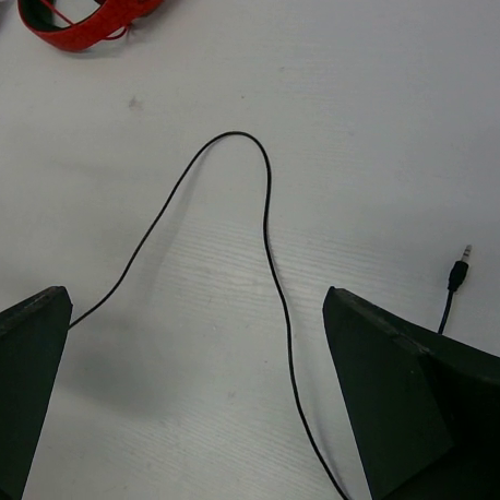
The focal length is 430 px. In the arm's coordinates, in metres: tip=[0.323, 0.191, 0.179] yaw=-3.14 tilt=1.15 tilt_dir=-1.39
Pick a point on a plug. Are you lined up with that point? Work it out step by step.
Plug: at (462, 262)
Where the gripper would land if it went straight down: (290, 324)
Offset right in the image ~ 0.112 m
Offset up in the image ~ 0.036 m
Image right, in the arm's axes = (cos(yaw), sin(yaw)) = (cos(-3.14), sin(-3.14)) = (-1.000, -0.002)
Image up, in the arm's axes = (-sin(yaw), cos(yaw)) = (0.002, -1.000)
Move = offset right * image right + offset up * image up = 0.112 * (-1.000, -0.002) + 0.036 * (0.002, -1.000) = (-0.112, -0.036) m
New position = tip + move = (0.323, 0.191) + (-0.112, -0.036) = (0.211, 0.155) m
Length of the move = sqrt((-0.112)**2 + (-0.036)**2) = 0.118 m
Lined up (within 0.02 m)? 0.118 >= 0.02, so no
